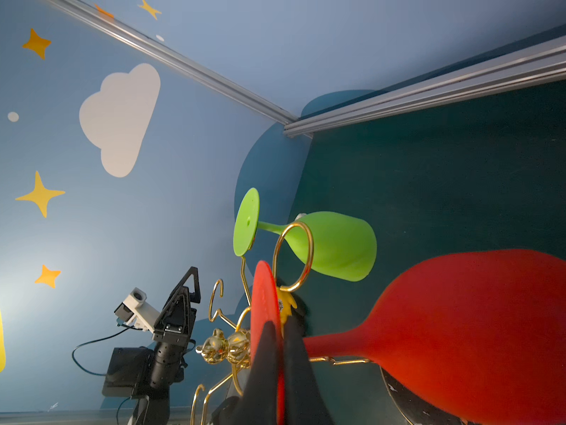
The surface at (x=484, y=168) has a depth from the camera of 0.355 m.
The estimated depth of the surface at (x=315, y=175) from the camera is 0.745 m.
Weighing the surface at (x=227, y=182) against the surface at (x=416, y=266) for camera distance, the nearer is the surface at (x=416, y=266).
From the camera's viewpoint, the farther of the surface at (x=302, y=141) and the surface at (x=71, y=224) is the surface at (x=302, y=141).
The depth of the surface at (x=538, y=53) is 0.261 m.
The estimated distance from the surface at (x=71, y=224) to the surface at (x=315, y=175) is 0.706 m.
